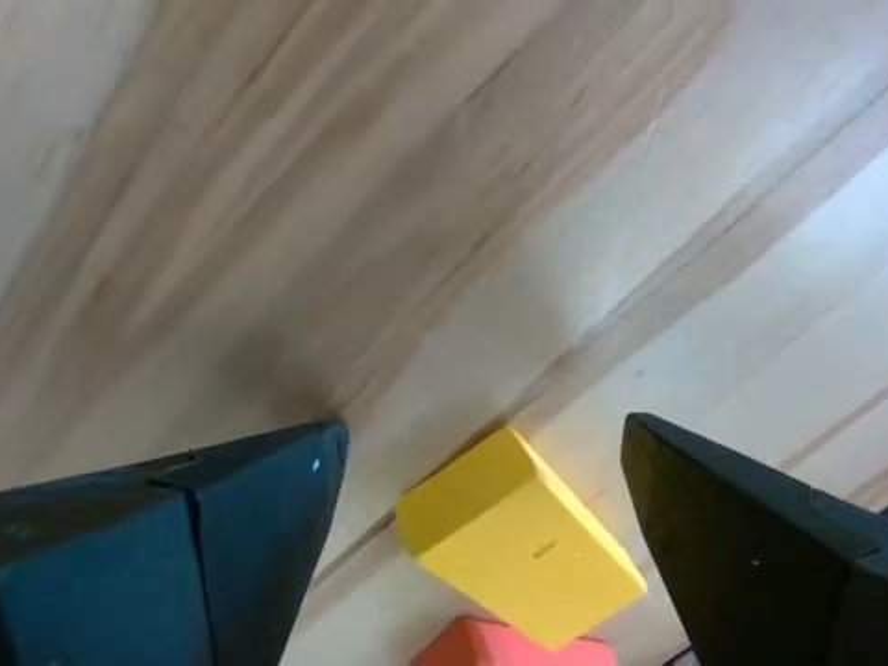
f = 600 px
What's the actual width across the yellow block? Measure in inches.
Looks like 1.1 inches.
